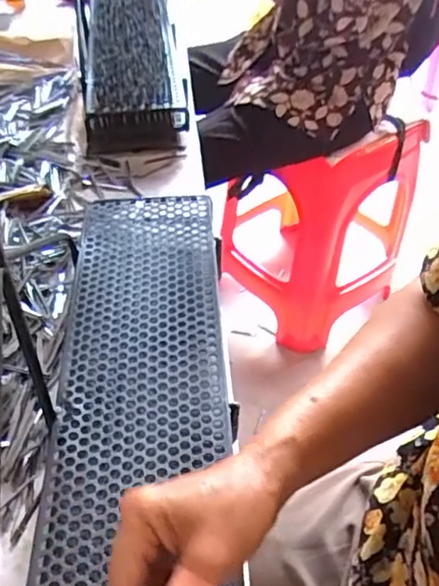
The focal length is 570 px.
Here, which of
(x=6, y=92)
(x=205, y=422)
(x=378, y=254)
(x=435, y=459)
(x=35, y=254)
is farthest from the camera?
(x=378, y=254)

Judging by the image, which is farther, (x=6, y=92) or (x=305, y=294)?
(x=305, y=294)

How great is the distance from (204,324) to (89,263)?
149 millimetres

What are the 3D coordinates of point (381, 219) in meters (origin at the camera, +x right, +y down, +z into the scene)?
(0.413, -0.182, 1.546)

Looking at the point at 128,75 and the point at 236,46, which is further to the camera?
the point at 236,46

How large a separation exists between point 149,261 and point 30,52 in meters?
0.751

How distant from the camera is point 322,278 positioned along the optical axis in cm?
137.5

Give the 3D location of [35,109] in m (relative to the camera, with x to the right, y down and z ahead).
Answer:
(-0.314, -0.308, 0.990)

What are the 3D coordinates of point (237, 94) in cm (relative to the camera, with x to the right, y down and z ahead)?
(3.3, -39.6, 122.4)

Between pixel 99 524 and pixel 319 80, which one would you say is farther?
pixel 319 80

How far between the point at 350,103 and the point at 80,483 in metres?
0.928

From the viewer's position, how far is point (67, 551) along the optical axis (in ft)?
1.179

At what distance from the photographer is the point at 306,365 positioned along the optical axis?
4.672 ft

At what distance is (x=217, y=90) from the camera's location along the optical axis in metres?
1.377

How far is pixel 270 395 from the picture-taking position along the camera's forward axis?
52.34 inches

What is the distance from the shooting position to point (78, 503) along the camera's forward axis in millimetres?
386

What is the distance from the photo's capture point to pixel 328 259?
1.348m

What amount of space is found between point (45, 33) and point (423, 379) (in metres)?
1.334

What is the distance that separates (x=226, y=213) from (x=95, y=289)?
2.829 feet

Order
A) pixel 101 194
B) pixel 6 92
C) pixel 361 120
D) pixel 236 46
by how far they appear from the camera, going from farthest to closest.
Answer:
pixel 236 46
pixel 361 120
pixel 6 92
pixel 101 194

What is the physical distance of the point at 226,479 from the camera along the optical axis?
0.983ft

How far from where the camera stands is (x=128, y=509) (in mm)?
291

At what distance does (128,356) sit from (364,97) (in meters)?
0.830
